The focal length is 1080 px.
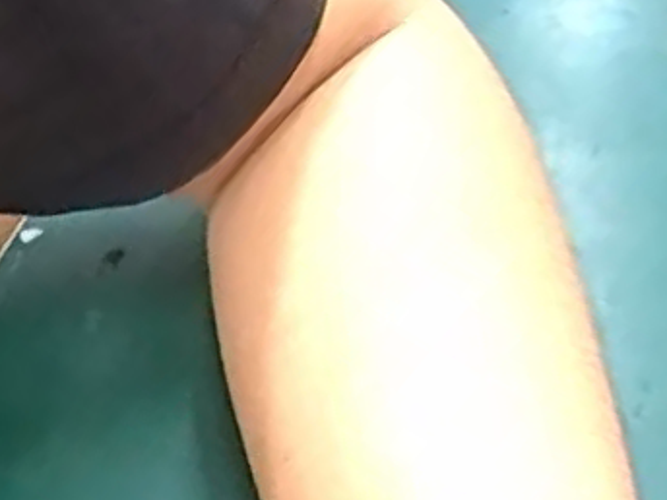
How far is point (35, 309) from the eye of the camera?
1.025 ft

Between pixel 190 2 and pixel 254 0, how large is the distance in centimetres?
1.7

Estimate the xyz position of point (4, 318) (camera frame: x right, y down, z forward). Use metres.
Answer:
(-0.097, 0.020, 0.310)

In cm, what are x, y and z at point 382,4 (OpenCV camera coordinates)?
(1.2, -6.2, 27.8)

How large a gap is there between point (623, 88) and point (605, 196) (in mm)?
61

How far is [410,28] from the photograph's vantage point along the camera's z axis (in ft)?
0.906

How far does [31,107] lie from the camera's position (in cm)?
22.8

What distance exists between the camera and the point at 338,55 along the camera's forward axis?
0.270 meters

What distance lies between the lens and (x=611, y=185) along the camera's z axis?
1.186ft

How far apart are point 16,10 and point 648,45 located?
0.900 ft

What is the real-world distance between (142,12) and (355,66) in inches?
2.40

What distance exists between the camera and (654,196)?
1.170 feet

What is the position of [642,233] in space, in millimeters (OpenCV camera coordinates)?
(94, -5, 345)

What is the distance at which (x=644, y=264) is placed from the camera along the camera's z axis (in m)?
0.336

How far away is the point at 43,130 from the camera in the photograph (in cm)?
23.3

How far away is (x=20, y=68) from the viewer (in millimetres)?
222
